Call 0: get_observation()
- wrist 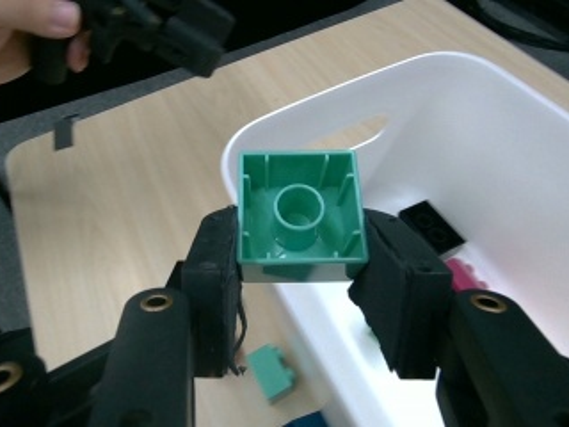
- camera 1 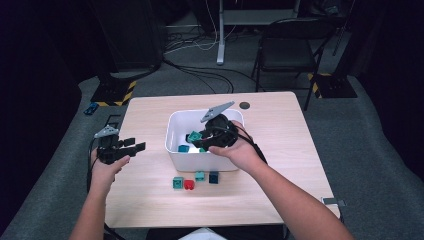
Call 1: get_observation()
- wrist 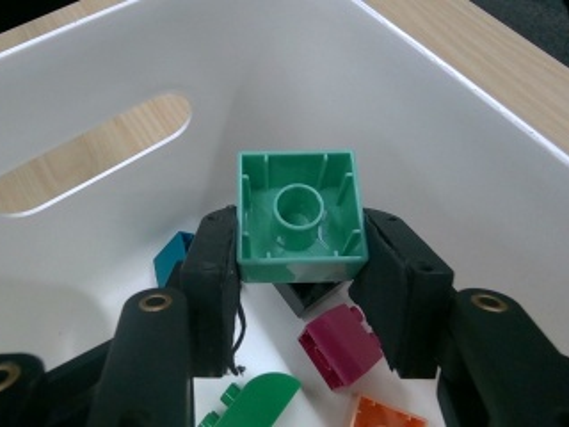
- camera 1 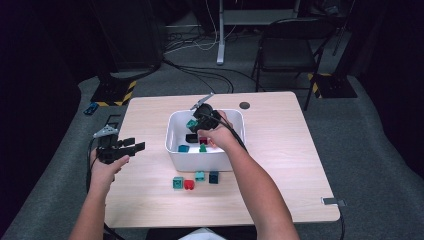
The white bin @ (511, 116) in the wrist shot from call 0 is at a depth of 24.2 centimeters.
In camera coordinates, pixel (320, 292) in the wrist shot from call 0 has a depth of 31.3 centimeters.
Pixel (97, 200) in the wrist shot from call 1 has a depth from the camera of 16.4 centimeters.
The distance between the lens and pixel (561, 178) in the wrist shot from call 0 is 23.2 centimeters.
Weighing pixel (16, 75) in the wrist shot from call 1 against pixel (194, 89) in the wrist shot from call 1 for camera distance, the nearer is pixel (16, 75) in the wrist shot from call 1.
